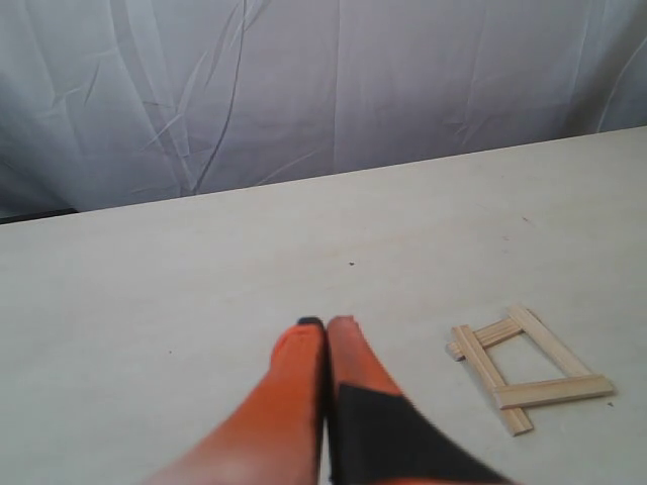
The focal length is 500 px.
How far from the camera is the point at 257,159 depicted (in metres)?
0.84

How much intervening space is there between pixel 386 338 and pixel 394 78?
0.48m

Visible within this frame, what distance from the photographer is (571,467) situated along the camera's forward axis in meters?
0.40

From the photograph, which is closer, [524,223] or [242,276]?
[242,276]

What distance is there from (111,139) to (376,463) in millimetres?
769

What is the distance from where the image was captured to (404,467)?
6.3 centimetres

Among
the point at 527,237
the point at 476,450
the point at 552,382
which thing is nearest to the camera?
the point at 476,450

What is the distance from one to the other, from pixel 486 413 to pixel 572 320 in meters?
0.17

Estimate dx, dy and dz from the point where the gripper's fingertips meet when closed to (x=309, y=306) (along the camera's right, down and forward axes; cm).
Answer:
(-1.5, 6.0, 40.8)

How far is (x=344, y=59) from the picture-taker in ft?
2.55

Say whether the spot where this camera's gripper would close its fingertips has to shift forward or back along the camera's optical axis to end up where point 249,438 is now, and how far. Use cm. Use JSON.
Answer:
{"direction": "back", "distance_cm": 5.1}

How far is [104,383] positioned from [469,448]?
0.32 metres

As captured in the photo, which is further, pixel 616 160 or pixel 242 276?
pixel 616 160

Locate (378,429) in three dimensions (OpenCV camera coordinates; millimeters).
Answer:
(8, 30, 72)

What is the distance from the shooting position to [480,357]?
0.48 metres

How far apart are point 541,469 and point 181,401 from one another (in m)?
0.30

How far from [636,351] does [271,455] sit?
54.7 centimetres

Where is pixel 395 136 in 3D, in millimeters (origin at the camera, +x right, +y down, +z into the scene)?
(132, -150, 895)

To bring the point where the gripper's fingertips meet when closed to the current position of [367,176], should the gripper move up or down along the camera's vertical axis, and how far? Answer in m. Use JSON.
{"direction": "up", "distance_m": 0.098}

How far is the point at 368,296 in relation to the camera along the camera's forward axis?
54.5cm

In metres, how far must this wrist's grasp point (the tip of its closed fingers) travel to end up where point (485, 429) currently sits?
0.36

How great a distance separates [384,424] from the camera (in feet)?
0.24

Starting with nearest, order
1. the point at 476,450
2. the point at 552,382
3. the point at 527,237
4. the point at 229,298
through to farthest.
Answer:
the point at 476,450 < the point at 552,382 < the point at 229,298 < the point at 527,237

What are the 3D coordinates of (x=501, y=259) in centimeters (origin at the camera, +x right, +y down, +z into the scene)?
(21.8, 4.7, 60.7)

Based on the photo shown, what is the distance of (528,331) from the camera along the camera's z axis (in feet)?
1.66

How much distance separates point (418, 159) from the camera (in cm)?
94.2

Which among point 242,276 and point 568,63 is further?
point 568,63
